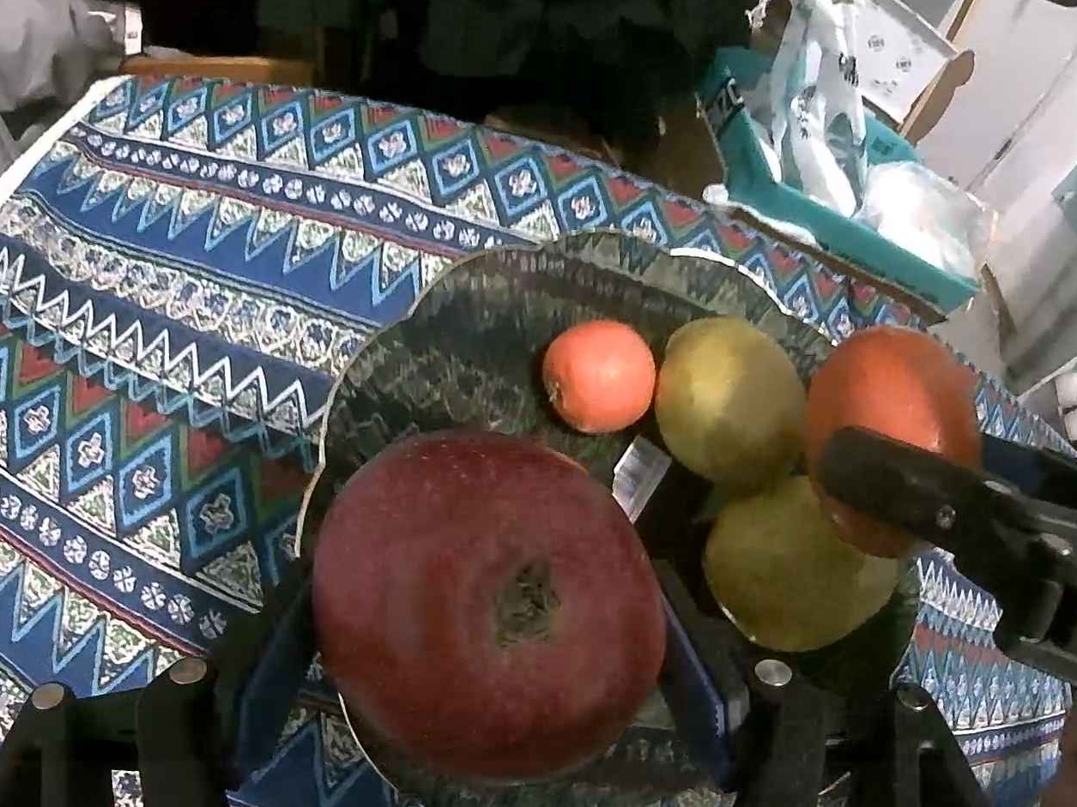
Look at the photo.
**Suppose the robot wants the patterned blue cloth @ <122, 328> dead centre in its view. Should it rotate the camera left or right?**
left

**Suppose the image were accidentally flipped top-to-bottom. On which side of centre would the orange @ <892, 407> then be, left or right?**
right

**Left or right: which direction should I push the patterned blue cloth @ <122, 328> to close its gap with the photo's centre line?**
right

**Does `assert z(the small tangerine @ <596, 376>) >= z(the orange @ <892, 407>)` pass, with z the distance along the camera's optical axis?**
yes

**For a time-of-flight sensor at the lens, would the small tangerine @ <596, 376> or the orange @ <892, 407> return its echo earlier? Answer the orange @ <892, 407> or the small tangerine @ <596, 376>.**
the orange

